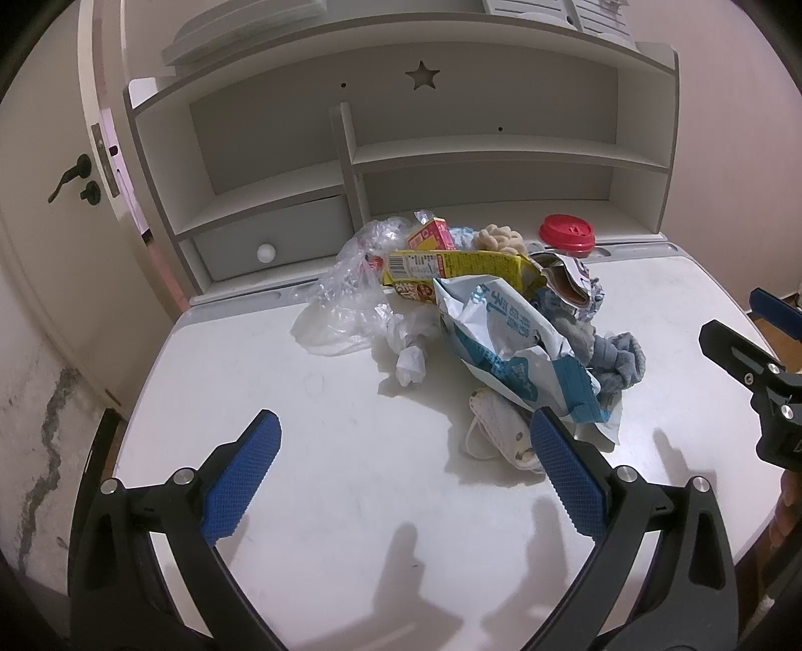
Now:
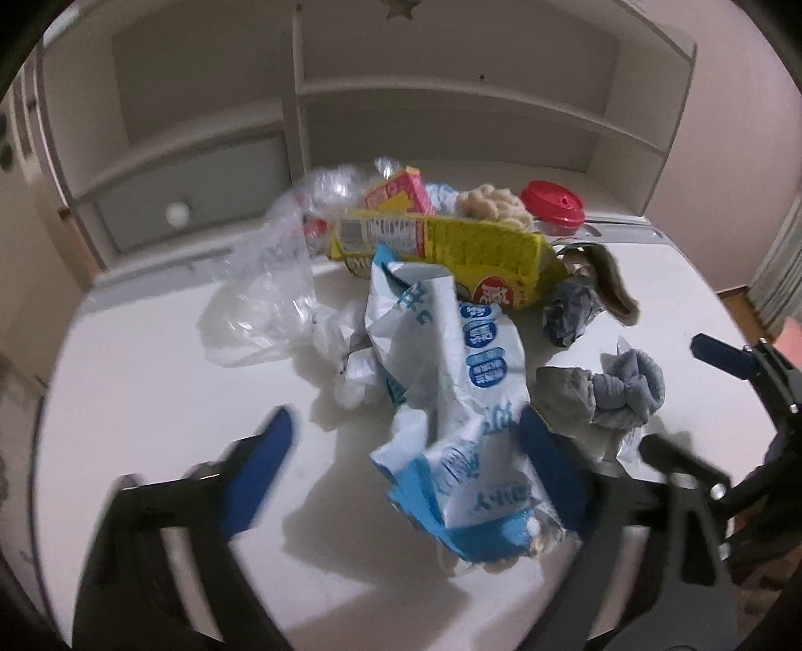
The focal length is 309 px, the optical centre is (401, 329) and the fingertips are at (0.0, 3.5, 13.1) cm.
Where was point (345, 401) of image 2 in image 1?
[400, 381]
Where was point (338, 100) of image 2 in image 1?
[384, 167]
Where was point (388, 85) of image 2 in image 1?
[420, 152]
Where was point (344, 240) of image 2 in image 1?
[392, 271]
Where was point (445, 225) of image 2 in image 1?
[457, 256]
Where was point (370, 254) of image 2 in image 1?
[410, 280]
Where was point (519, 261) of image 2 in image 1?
[509, 277]
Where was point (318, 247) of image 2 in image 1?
[378, 276]
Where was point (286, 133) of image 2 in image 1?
[347, 195]
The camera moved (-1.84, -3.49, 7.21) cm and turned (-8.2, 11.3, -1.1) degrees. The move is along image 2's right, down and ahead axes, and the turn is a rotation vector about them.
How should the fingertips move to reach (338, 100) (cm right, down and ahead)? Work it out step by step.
Match in image 1: (384, 167)
Lens distortion: too large to triangulate
Depth ~ 19.2 cm
Right of the camera ~ -5.0 cm
Down from the camera ~ -18.3 cm
Offset = (right, down, depth) - fingertips = (-5.0, -18.3, 19.2) - (0.0, 3.5, 13.1) = (-5.0, -21.8, 6.1) cm
Would closing now pinch that exact spot? no
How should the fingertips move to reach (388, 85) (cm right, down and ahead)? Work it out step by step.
Match in image 1: (420, 152)
Lens distortion: too large to triangulate
Depth ~ 19.2 cm
Right of the camera ~ -1.1 cm
Down from the camera ~ -19.8 cm
Offset = (right, down, depth) - fingertips = (-1.1, -19.8, 19.2) - (0.0, 3.5, 13.1) = (-1.1, -23.3, 6.1) cm
Would closing now pinch that exact spot? no
